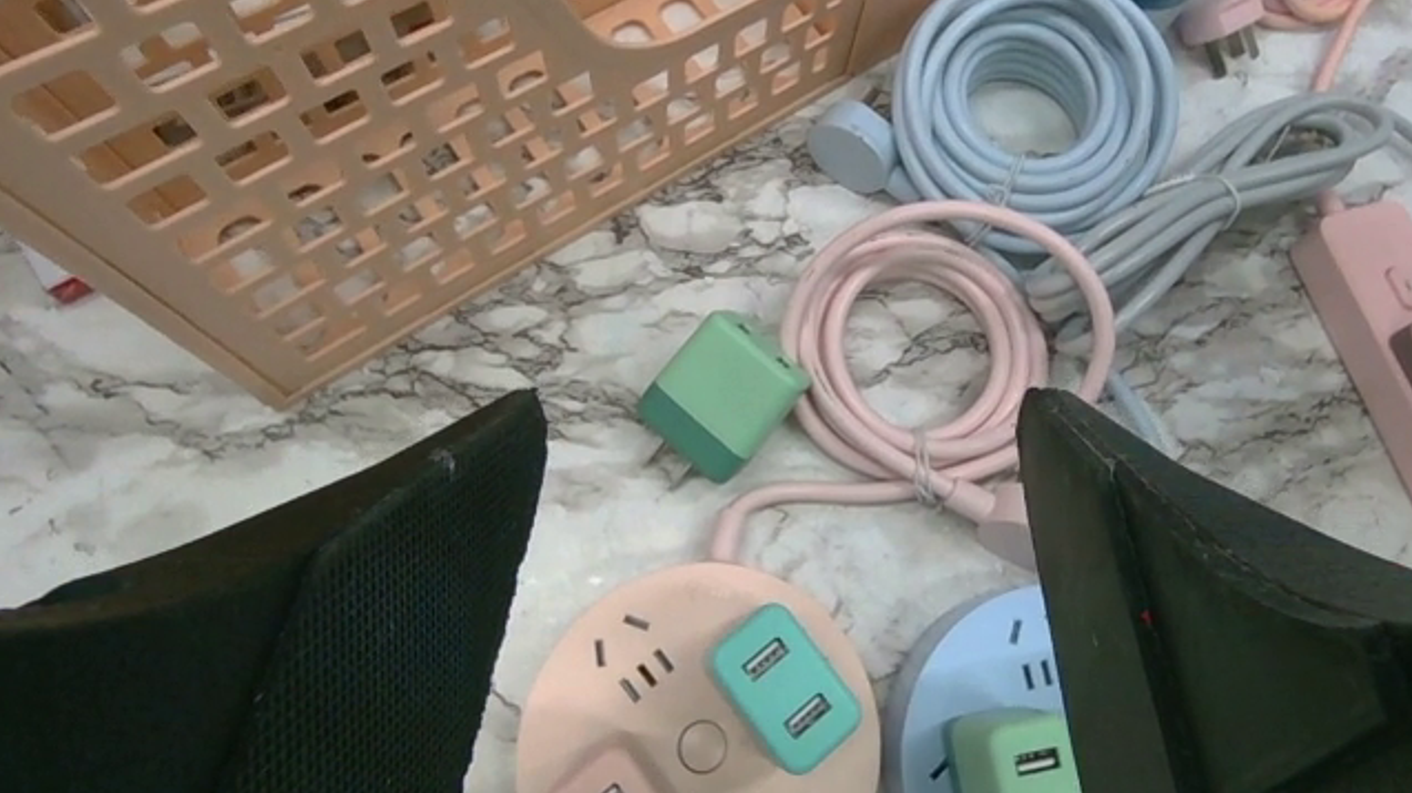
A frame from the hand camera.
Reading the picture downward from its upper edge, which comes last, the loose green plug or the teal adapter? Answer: the teal adapter
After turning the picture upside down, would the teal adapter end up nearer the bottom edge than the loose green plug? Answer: no
